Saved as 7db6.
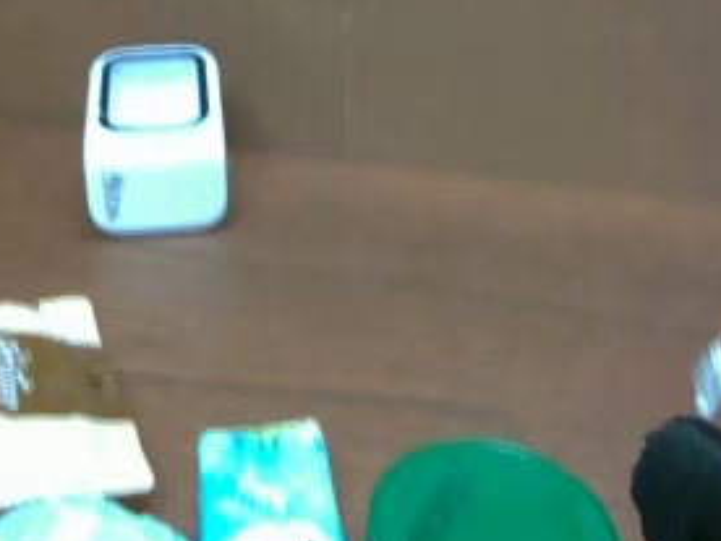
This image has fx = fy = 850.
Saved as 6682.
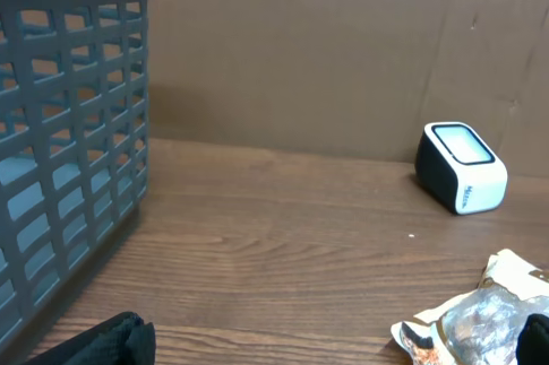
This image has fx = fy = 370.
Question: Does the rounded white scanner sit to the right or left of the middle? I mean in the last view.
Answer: Right.

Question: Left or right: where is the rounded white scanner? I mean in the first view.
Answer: Left.

